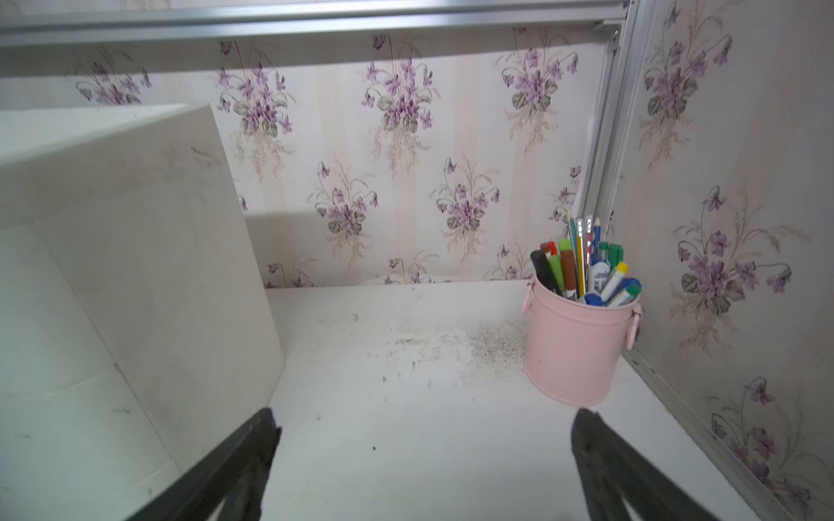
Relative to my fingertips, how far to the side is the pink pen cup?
right 0.15 m
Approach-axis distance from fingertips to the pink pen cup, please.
0.16 m
